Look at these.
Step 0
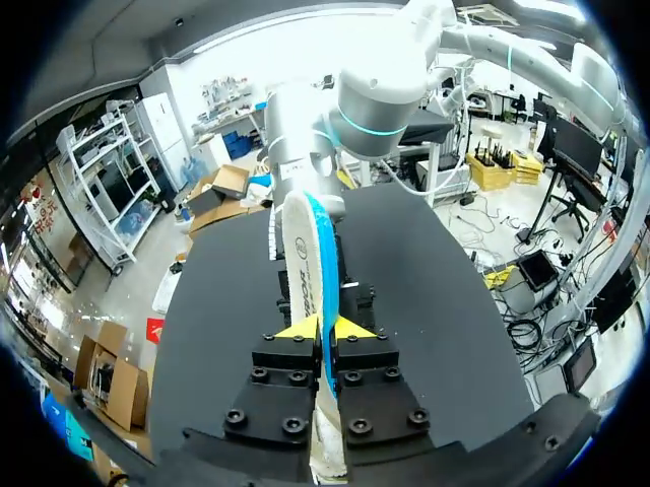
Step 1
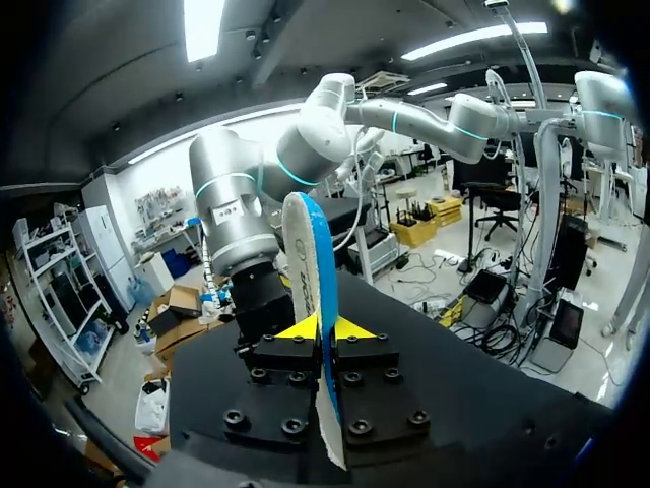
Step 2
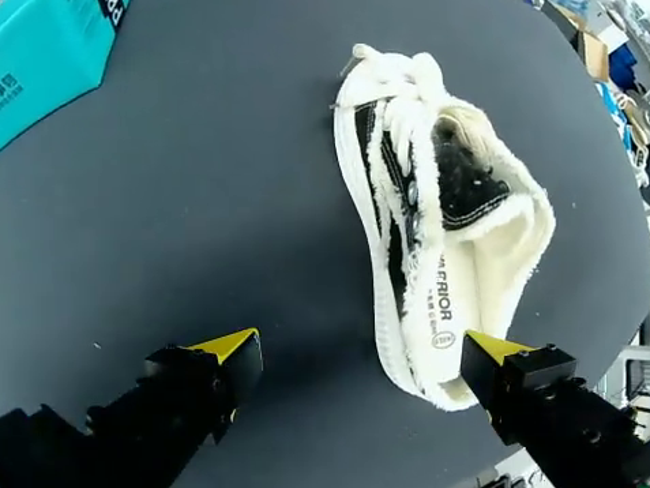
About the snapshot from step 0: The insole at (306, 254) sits 0.12m from the camera.
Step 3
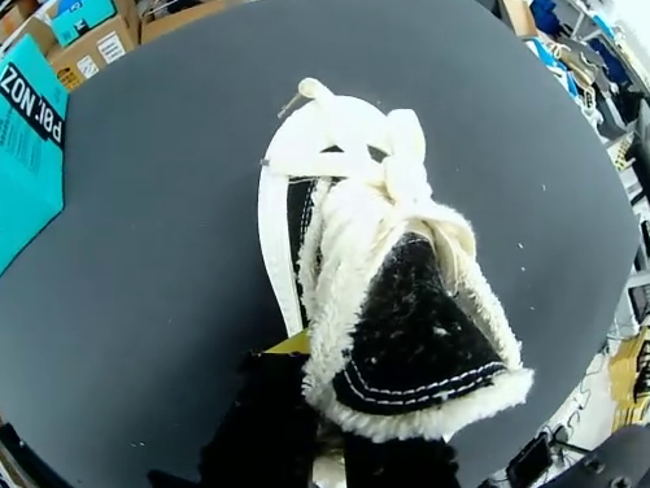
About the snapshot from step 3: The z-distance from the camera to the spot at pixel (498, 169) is 0.24m.
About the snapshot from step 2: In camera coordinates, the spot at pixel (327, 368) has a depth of 0.19m.
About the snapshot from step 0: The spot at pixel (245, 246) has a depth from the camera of 0.52m.
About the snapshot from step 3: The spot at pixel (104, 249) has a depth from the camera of 0.19m.
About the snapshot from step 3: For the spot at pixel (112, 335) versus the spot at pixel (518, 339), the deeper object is the spot at pixel (518, 339).
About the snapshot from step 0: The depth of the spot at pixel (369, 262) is 0.41m.
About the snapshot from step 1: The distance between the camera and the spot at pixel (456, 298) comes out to 1.37m.
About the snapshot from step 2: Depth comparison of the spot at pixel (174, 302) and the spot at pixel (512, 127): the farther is the spot at pixel (512, 127).
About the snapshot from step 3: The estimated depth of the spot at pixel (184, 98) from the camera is 0.23m.
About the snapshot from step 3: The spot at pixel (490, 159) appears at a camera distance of 0.24m.
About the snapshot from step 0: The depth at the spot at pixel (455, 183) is 1.52m.
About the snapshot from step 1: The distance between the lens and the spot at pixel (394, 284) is 1.78m.
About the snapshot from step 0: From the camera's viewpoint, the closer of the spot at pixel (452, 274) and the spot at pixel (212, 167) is the spot at pixel (452, 274).
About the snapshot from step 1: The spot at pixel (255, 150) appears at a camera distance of 0.31m.
